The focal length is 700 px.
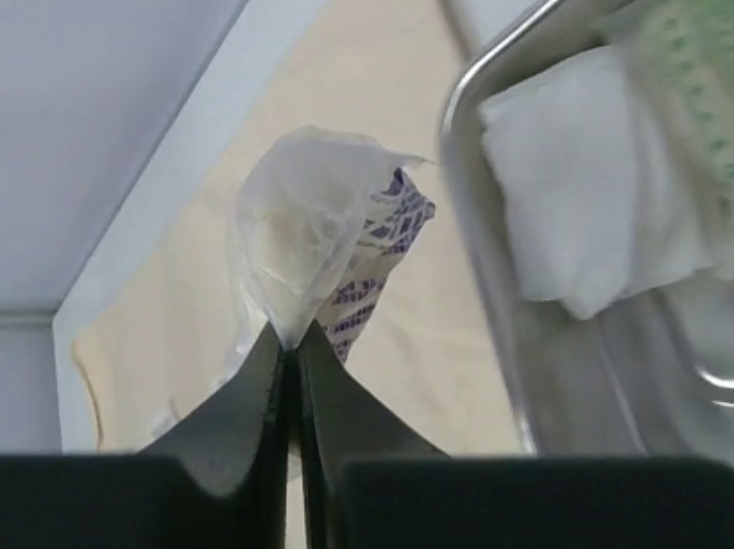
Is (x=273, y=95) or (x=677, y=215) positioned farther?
(x=273, y=95)

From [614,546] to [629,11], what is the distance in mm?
211

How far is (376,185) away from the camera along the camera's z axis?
14.1 cm

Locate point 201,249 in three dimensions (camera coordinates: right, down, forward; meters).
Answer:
(-0.125, -0.019, 0.511)

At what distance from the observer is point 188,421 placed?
0.092 metres

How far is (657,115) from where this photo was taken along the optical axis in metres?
0.205

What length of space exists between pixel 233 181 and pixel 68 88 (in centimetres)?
17.3

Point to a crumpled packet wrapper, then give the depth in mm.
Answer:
[308, 228], 135 mm

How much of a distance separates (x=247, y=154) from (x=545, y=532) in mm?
439

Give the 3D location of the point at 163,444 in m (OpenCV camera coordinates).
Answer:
(-0.025, 0.021, 0.084)

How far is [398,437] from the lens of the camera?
0.089m

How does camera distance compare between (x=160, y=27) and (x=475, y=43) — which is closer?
(x=475, y=43)

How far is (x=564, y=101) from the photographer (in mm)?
224

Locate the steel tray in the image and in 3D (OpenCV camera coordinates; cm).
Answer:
(471, 109), at (3.6, -5.8, 24.7)

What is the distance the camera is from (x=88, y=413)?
752 mm

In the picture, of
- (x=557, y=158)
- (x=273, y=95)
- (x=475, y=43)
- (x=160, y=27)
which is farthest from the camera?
(x=160, y=27)

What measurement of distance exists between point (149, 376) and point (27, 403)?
1.426ft

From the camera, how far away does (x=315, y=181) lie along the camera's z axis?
0.138 metres

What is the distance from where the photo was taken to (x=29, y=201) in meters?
0.661
